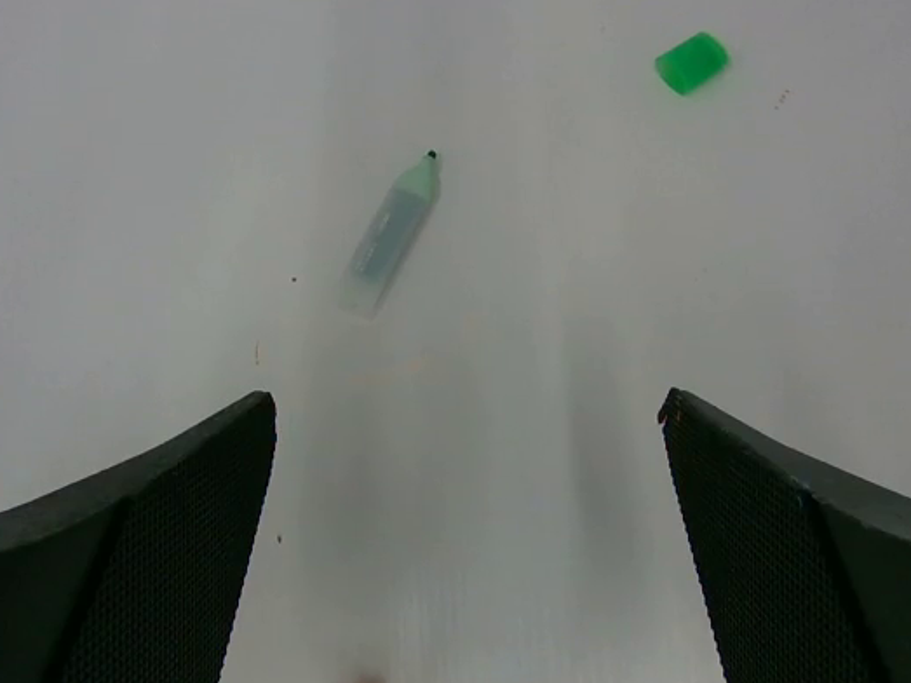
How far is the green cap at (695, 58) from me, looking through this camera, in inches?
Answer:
14
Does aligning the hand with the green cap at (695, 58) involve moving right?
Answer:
Yep.
